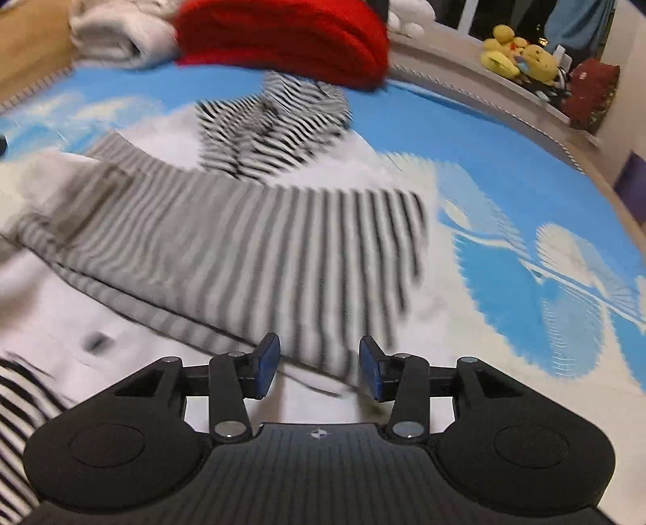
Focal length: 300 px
Q: how far away is the striped garment located at (242, 250) from the point at (308, 146)
I need it in centimetres. A rough figure will do.
A: 19 cm
Q: How far is the striped garment located at (242, 250) from where the picture was taken in centimetres? A rough figure will do.
A: 23 cm
Q: From the camera's point of view, is the point at (357, 252) or the point at (308, 330) farther away?
A: the point at (357, 252)
Q: What is the direct line distance between the point at (357, 252) and the point at (435, 160) in centimetres? A rough figure will do.
A: 28 cm
Q: Do you think the point at (435, 160) or the point at (252, 192) is closer to the camera?
A: the point at (252, 192)
Q: Is it more than 13 cm from the camera to the point at (516, 299)? Yes or no?
A: yes
Q: Measure the point at (156, 278) to the point at (308, 330), straight line. I need it in centimetres. A rough figure will do.
A: 12 cm
Q: Depth order question: does the point at (308, 146) come after the point at (156, 278) going away from the camera? Yes or no?
A: yes
